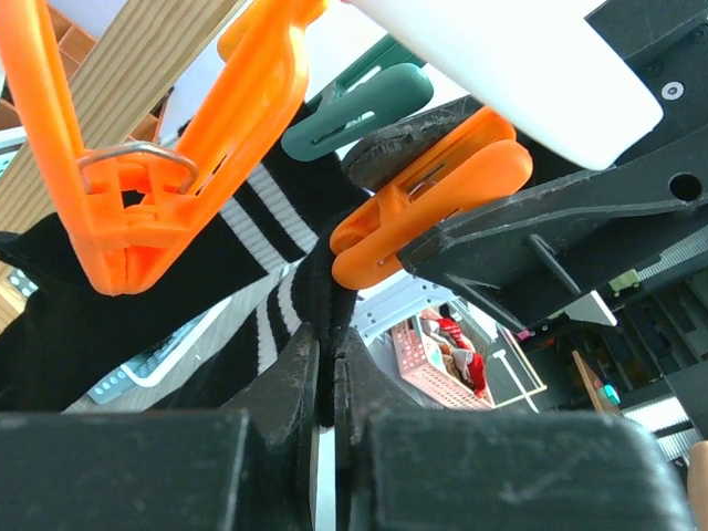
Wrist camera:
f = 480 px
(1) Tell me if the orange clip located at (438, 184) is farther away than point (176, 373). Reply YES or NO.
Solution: NO.
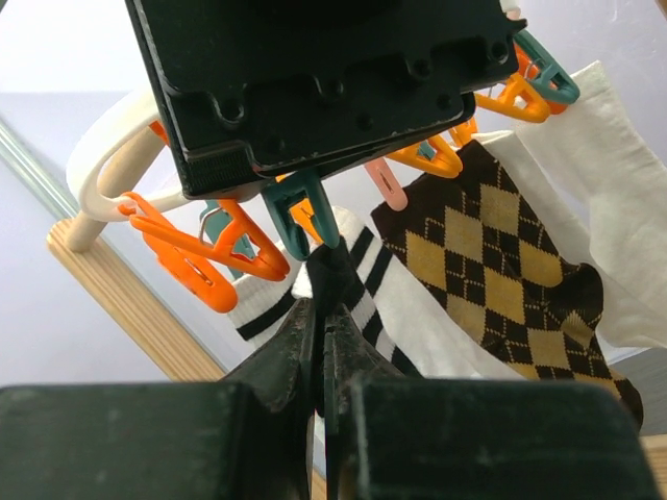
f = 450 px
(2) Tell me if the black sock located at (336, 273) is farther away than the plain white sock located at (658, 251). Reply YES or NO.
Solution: NO.
